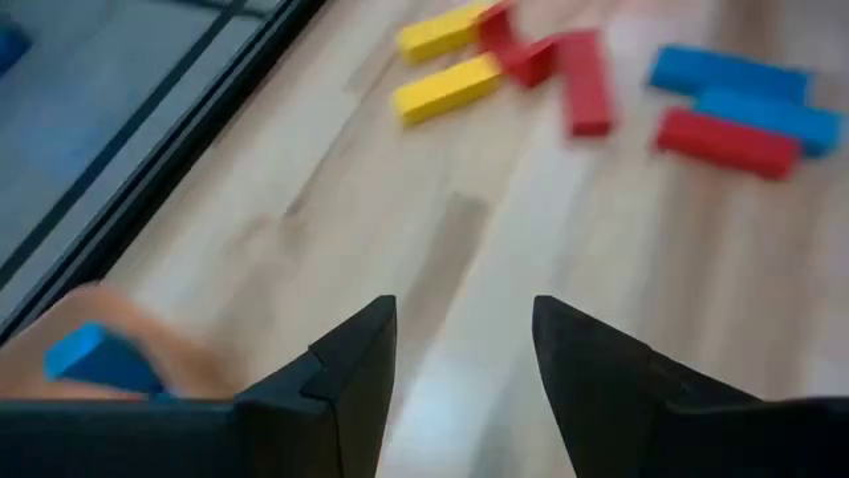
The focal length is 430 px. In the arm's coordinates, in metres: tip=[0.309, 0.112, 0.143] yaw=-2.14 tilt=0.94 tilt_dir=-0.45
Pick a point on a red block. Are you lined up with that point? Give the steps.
Red block: pixel (744, 148)
Where the gripper would land if lowered straight down: (491, 421)
Gap right in the picture ≈ 0.162 m
Gap up in the picture ≈ 0.142 m
Picture right, in the arm's axes = (cos(yaw), sin(yaw)) = (cos(-2.14), sin(-2.14)) = (-0.539, -0.842)
Picture up, in the arm's axes = (-sin(yaw), cos(yaw)) = (0.842, -0.539)
Move = gap right × picture right + gap up × picture up = 0.162 × (-0.539, -0.842) + 0.142 × (0.842, -0.539) = (0.032, -0.213) m
Goal = tip + move = (0.309, 0.112) + (0.032, -0.213) = (0.341, -0.101) m
Distance to move = √(0.032² + (-0.213)²) = 0.215 m
Lined up (within 0.02 m)? 0.215 ≥ 0.02, so no
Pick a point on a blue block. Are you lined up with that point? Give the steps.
Blue block: pixel (691, 71)
Where the gripper would land if lowered straight down: (491, 421)
Gap right in the picture ≈ 0.150 m
Gap up in the picture ≈ 0.207 m
Picture right, in the arm's axes = (cos(yaw), sin(yaw)) = (cos(-2.14), sin(-2.14)) = (-0.539, -0.842)
Picture up, in the arm's axes = (-sin(yaw), cos(yaw)) = (0.842, -0.539)
Move = gap right × picture right + gap up × picture up = 0.150 × (-0.539, -0.842) + 0.207 × (0.842, -0.539) = (0.093, -0.238) m
Goal = tip + move = (0.309, 0.112) + (0.093, -0.238) = (0.402, -0.126) m
Distance to move = √(0.093² + (-0.238)²) = 0.256 m
Lined up (within 0.02 m)? 0.256 ≥ 0.02, so no
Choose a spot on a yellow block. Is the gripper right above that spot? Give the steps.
Yellow block: pixel (460, 84)
Where the gripper would land if lowered straight down: (491, 421)
Gap right in the picture ≈ -0.003 m
Gap up in the picture ≈ 0.218 m
Picture right, in the arm's axes = (cos(yaw), sin(yaw)) = (cos(-2.14), sin(-2.14)) = (-0.539, -0.842)
Picture up, in the arm's axes = (-sin(yaw), cos(yaw)) = (0.842, -0.539)
Move = gap right × picture right + gap up × picture up = -0.003 × (-0.539, -0.842) + 0.218 × (0.842, -0.539) = (0.185, -0.115) m
Goal = tip + move = (0.309, 0.112) + (0.185, -0.115) = (0.494, -0.003) m
Distance to move = √(0.185² + (-0.115)²) = 0.218 m
Lined up (within 0.02 m)? 0.218 ≥ 0.02, so no
